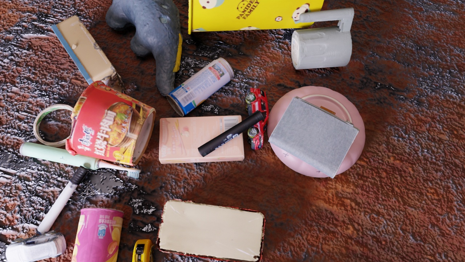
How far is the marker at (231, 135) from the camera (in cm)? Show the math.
Edge pixels: (199, 153), (262, 114)
Physical span across the line of sight ≈ 13.3 cm
Span in pixels = √((262 − 199)² + (153 − 114)²) = 74 px
Focal length ≈ 330 px
Distance = focal length × physical span / span in pixels = 330 × 13.3 / 74 = 59.3 cm
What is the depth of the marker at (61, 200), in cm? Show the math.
Edge pixels: (84, 168), (39, 234)
Physical span across the line of sight ≈ 13.8 cm
Span in pixels = √((84 − 39)² + (234 − 168)²) = 80 px
Distance = focal length × physical span / span in pixels = 330 × 13.8 / 80 = 56.9 cm
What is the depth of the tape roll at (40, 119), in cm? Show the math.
Edge pixels: (55, 104), (55, 147)
Physical span across the line of sight ≈ 8.2 cm
Span in pixels = 147 − 104 = 43 px
Distance = focal length × physical span / span in pixels = 330 × 8.2 / 43 = 62.9 cm
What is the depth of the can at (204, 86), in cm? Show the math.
Edge pixels: (172, 107), (229, 65)
Physical span across the line of sight ≈ 14.1 cm
Span in pixels = √((229 − 172)² + (107 − 65)²) = 71 px
Distance = focal length × physical span / span in pixels = 330 × 14.1 / 71 = 65.5 cm
